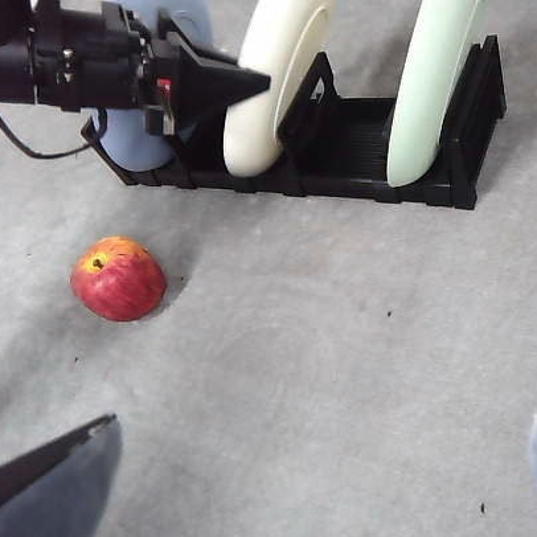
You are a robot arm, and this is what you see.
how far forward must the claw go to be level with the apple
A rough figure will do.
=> 372 mm
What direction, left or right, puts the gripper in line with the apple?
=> Left
